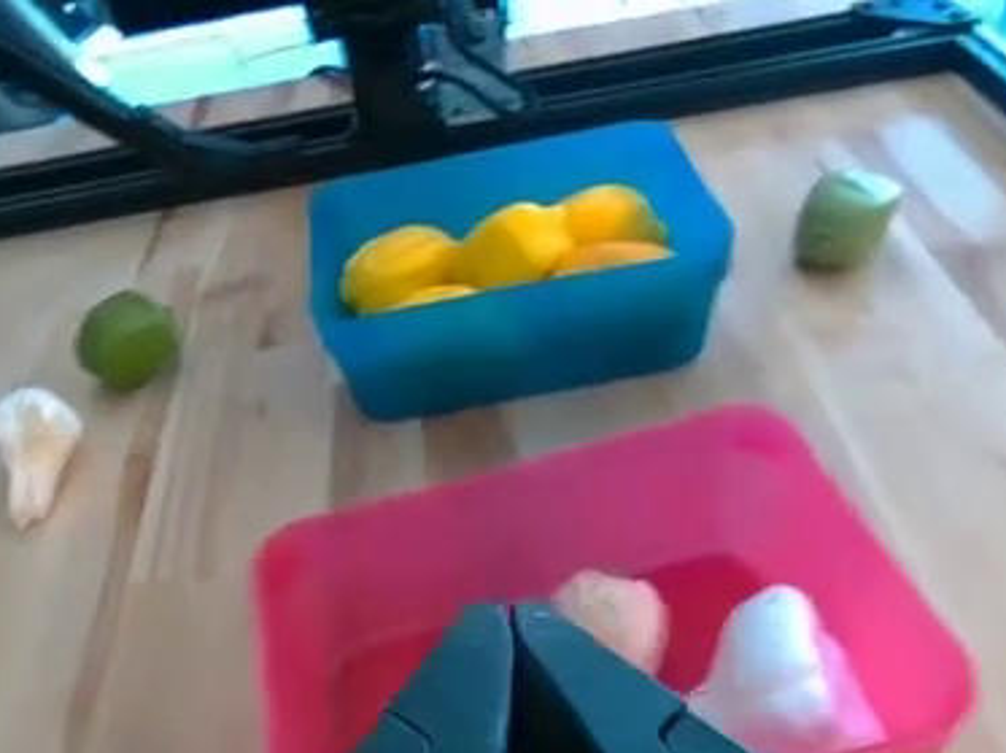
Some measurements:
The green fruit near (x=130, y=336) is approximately 5 cm in width.
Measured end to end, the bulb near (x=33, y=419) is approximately 6 cm.
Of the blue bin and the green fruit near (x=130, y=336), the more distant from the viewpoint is the green fruit.
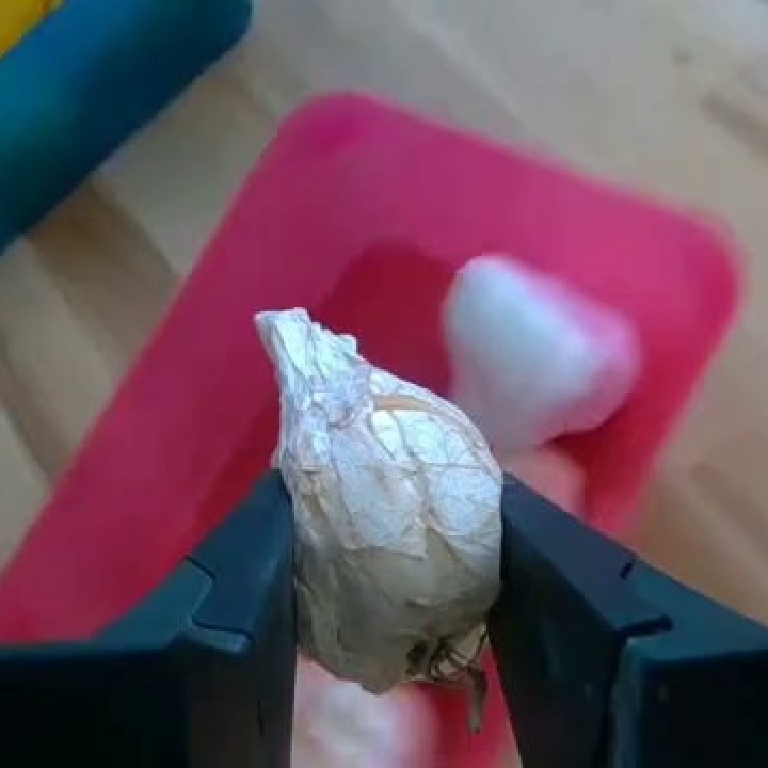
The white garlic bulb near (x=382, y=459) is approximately 3 cm in width.
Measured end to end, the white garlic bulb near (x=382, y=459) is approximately 4 cm.
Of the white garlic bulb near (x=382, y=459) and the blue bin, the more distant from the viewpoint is the blue bin.
